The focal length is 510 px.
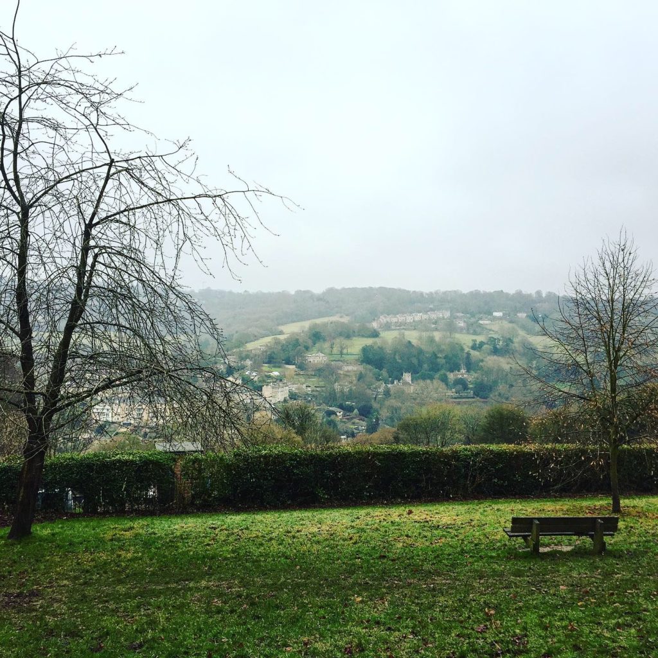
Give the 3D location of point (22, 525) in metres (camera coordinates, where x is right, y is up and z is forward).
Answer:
(-5.32, -3.41, 8.84)

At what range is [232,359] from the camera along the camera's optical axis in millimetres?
8180

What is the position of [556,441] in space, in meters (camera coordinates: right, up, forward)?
(8.45, -4.17, 18.94)

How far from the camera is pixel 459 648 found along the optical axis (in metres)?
4.81

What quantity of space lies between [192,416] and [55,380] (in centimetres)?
217

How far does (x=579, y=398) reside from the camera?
12102 millimetres

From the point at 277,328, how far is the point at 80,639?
178ft

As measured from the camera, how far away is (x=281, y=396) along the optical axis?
19250 millimetres

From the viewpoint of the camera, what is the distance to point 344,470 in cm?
1530

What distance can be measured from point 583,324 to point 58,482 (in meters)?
13.6

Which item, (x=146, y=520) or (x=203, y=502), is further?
(x=203, y=502)

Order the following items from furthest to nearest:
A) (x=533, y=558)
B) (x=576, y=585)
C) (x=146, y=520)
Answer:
(x=146, y=520) → (x=533, y=558) → (x=576, y=585)

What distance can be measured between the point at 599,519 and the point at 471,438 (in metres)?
26.3

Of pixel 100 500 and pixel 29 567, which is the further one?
pixel 100 500

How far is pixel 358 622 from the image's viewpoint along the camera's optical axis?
17.7ft

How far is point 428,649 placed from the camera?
481 centimetres

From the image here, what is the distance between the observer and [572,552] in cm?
823

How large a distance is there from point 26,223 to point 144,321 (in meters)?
1.98

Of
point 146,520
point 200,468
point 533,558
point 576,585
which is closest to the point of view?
point 576,585

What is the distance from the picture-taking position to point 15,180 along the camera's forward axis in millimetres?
7473

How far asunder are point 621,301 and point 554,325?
1894 mm

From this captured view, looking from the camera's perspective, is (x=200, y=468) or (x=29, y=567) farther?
(x=200, y=468)

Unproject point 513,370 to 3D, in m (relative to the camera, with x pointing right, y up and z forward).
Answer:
(19.06, -4.29, 52.69)
